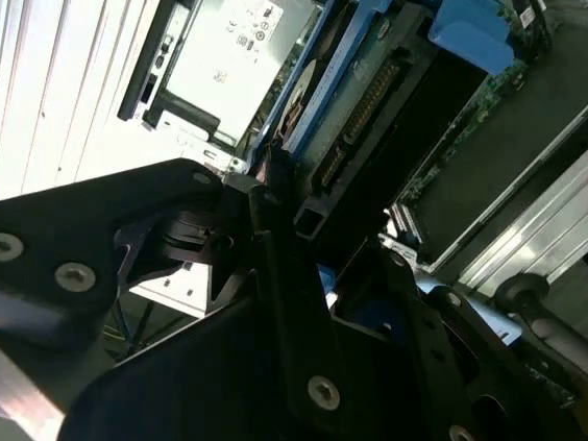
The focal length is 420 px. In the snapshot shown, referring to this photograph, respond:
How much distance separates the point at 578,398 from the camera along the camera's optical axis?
1.981 m

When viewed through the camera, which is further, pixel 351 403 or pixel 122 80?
pixel 122 80

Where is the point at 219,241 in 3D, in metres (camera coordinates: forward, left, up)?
(0.111, 0.020, -0.006)

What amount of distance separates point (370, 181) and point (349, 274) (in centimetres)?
3.2

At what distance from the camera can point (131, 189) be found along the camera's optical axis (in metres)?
0.091

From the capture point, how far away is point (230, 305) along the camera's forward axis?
82 mm

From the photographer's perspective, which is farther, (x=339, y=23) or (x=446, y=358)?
(x=339, y=23)

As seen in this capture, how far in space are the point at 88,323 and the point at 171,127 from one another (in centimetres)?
30.7

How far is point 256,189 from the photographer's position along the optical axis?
11.7 centimetres

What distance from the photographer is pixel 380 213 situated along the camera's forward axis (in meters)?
0.119

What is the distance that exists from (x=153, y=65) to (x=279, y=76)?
4.00 inches

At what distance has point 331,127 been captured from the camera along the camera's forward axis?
125 millimetres

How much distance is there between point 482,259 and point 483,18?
0.608 m

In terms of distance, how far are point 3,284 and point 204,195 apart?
0.168 ft

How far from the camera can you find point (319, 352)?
71 mm

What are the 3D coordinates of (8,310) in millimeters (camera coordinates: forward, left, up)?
(60, 43, -13)

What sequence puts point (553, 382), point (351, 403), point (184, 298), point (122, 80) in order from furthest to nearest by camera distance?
point (553, 382) → point (184, 298) → point (122, 80) → point (351, 403)

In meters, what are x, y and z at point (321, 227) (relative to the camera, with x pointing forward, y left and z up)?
(0.121, -0.008, -0.002)

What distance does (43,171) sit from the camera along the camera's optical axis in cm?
56.4

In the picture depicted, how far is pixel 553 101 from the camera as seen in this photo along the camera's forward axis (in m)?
0.390

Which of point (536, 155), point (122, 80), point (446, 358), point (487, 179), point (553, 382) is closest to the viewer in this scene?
point (446, 358)

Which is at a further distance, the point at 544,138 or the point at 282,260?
the point at 544,138

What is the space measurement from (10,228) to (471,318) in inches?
4.29
